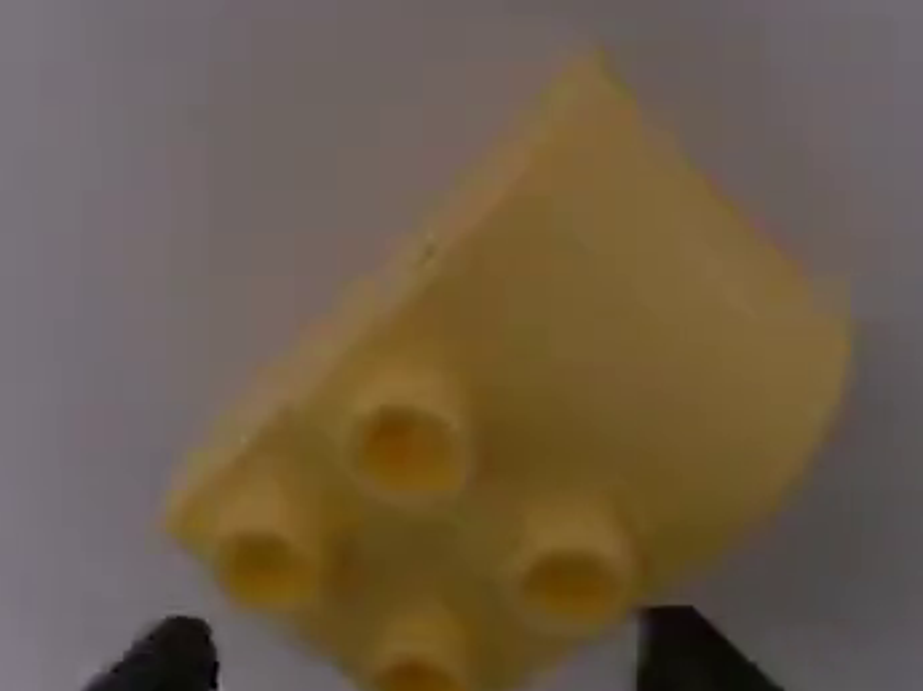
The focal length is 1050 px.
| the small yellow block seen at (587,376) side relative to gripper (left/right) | right |
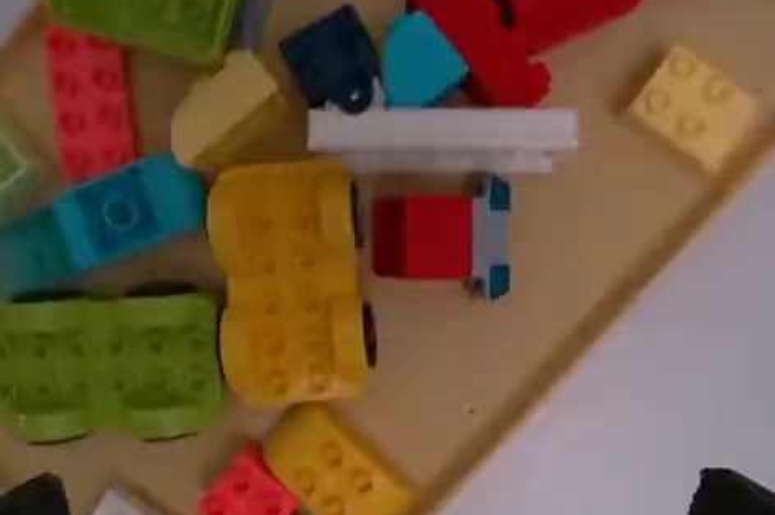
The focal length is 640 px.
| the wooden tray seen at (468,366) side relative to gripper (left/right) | right |
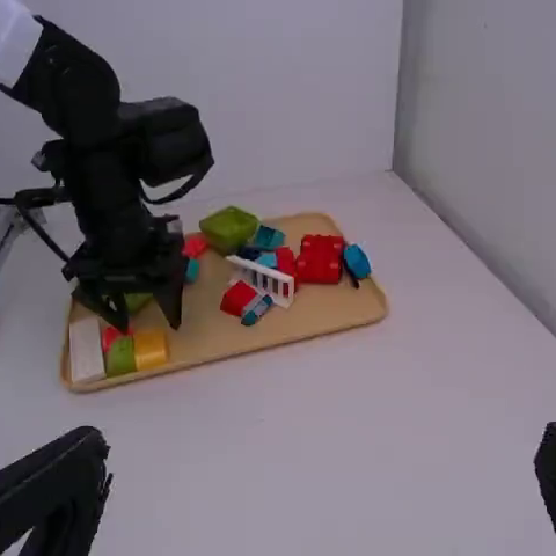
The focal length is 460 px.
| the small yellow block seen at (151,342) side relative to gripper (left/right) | left |
